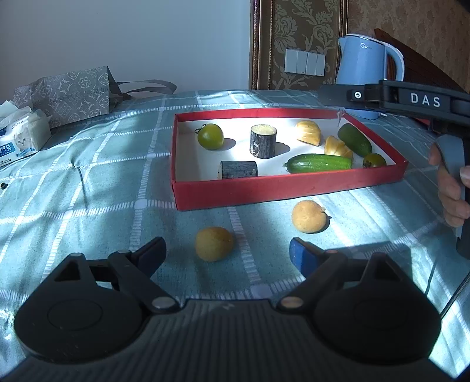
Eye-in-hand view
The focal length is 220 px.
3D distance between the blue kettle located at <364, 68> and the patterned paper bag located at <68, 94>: 73 centimeters.
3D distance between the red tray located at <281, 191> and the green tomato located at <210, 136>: 12 centimeters.
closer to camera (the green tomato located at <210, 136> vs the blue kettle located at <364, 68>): The green tomato.
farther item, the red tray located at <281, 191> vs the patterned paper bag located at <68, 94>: The patterned paper bag.
